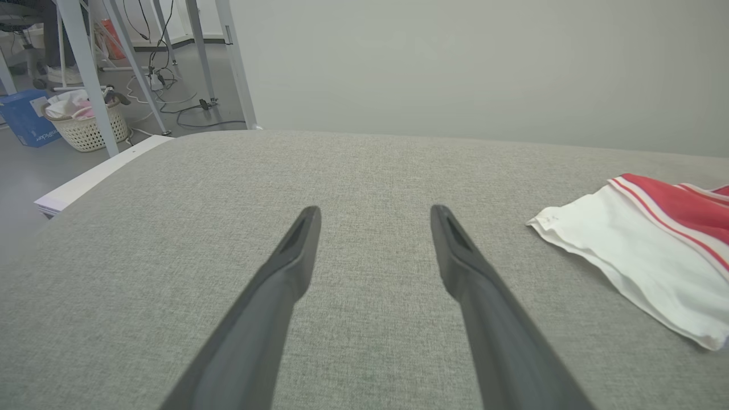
(1) Judging by depth only, is point (170, 323) nearer to the viewer than point (241, 61)? Answer yes or no.
Solution: yes
(2) Judging by depth only, is point (664, 261) nearer to the viewer than point (105, 21)? Answer yes or no.
Solution: yes
(3) Judging by depth only, is point (383, 154) nearer to the viewer than point (92, 170)? Answer yes or no.
Solution: yes
